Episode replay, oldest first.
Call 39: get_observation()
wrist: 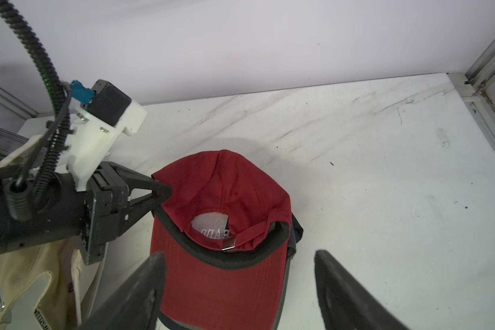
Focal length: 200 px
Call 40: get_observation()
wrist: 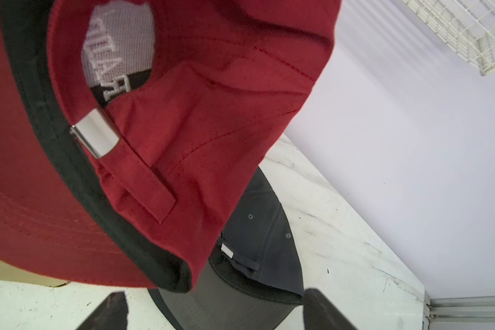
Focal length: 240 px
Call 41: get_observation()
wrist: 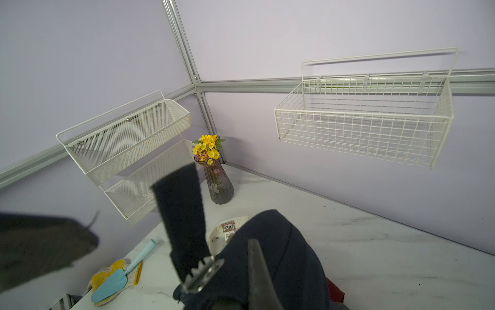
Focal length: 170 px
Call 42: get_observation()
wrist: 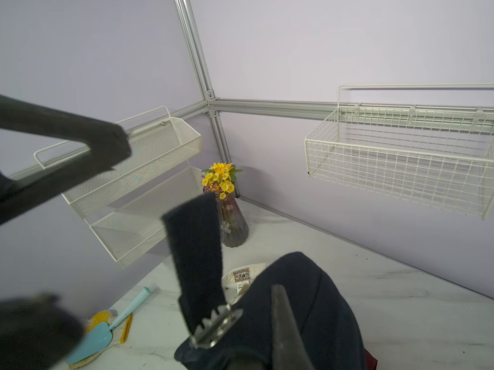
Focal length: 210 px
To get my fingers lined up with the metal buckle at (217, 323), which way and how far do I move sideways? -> Left: 1.8 cm
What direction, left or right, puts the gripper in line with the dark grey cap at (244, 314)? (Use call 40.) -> Right
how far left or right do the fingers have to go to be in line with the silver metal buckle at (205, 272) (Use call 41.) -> Left: 1.8 cm
